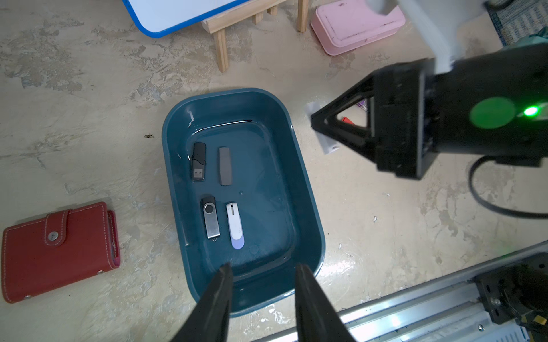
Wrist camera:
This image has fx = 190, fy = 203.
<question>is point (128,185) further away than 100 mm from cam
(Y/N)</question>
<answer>Y</answer>
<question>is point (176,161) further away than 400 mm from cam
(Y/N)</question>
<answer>N</answer>
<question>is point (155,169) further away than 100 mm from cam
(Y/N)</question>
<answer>Y</answer>
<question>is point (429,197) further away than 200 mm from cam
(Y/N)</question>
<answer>Y</answer>
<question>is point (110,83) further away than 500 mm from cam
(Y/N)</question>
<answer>N</answer>
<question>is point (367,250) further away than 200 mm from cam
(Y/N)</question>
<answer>Y</answer>
